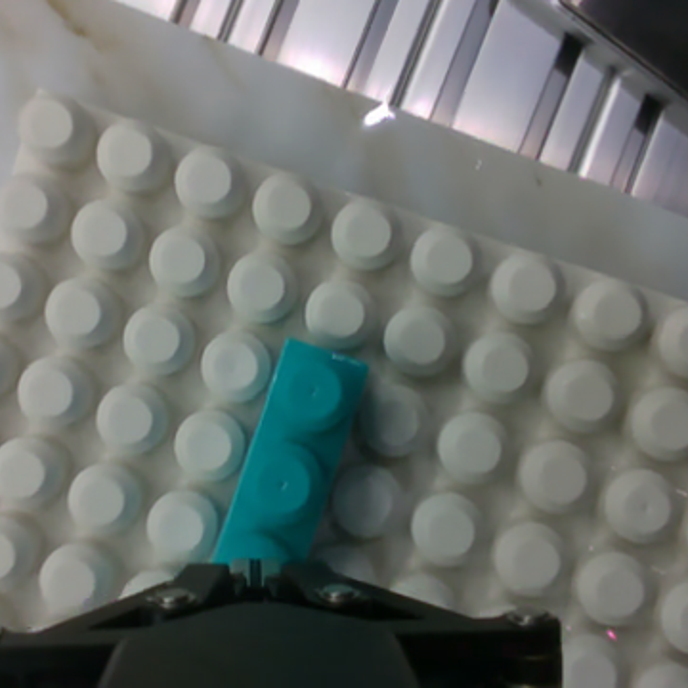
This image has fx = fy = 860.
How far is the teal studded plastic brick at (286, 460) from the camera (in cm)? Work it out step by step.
True size ≈ 3.1 cm
Opposite edges: (251, 449), (332, 476)
Size in the image = √((332 − 251)² + (476 − 449)²) = 85 px
Depth = focal length × true size / size in the image = 860 × 3.1 / 85 = 31.4 cm
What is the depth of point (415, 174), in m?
0.367
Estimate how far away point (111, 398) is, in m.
0.333
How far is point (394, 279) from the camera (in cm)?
33.4
